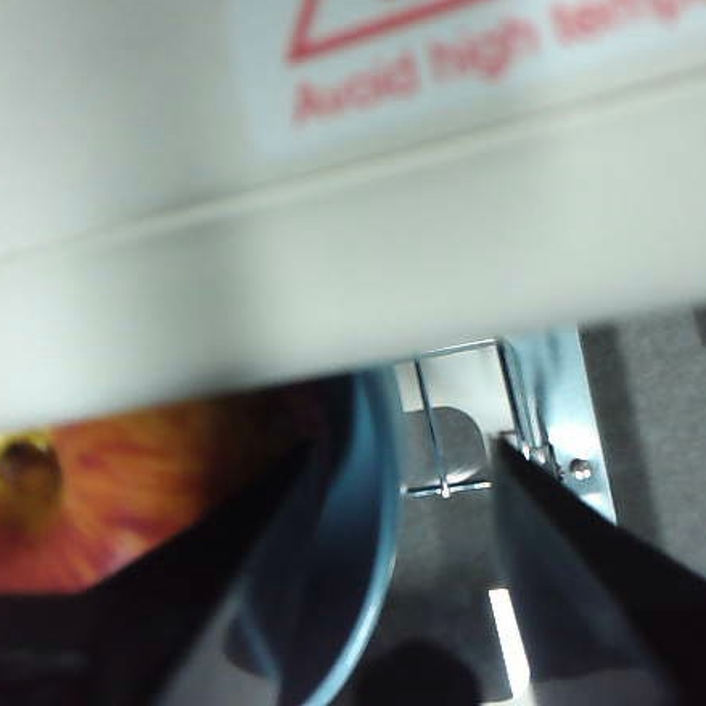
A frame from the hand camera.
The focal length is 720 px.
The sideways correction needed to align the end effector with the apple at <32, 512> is 6 centimetres left.
